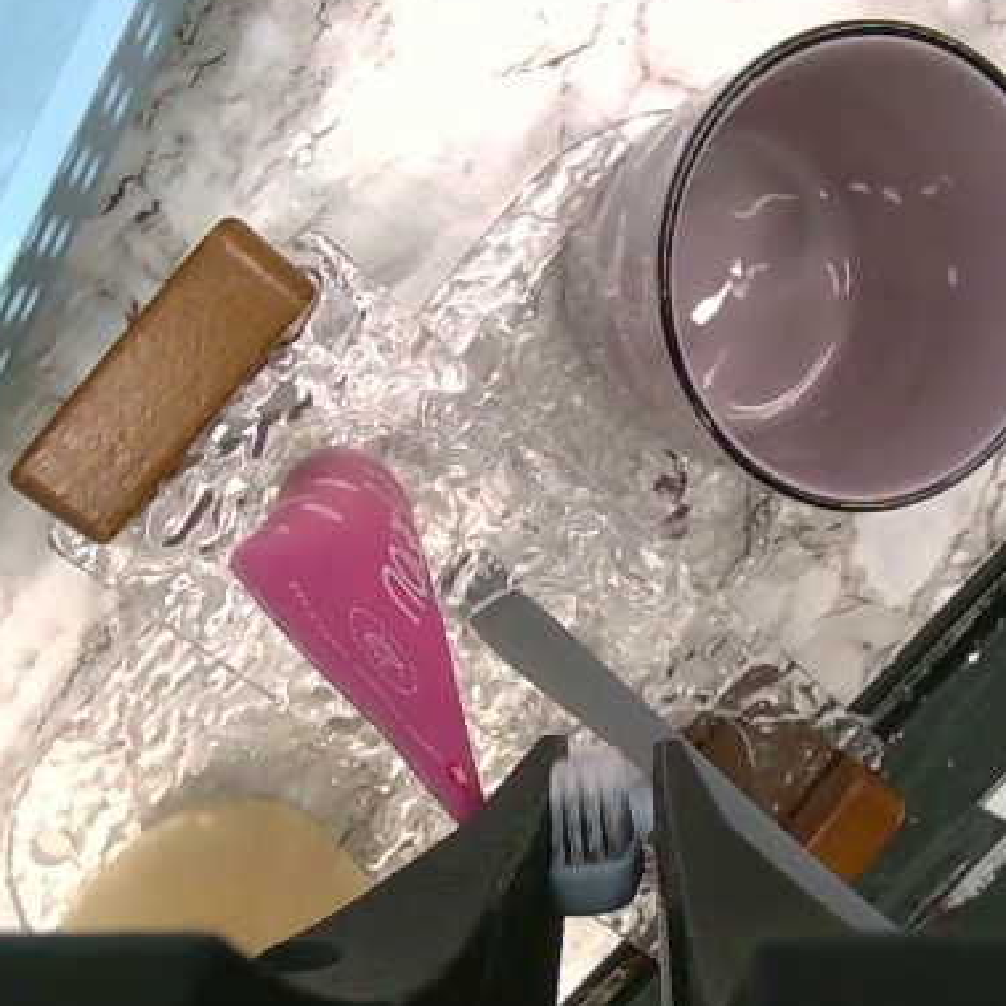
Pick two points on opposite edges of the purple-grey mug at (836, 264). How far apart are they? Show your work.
Actual span: about 9.0 cm
Edges: (696, 98), (994, 450)
Apparent span = sqrt((994 - 696)^2 + (450 - 98)^2) = 461 px
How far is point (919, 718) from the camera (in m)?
0.340
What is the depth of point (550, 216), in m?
0.261
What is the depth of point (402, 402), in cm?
19.9
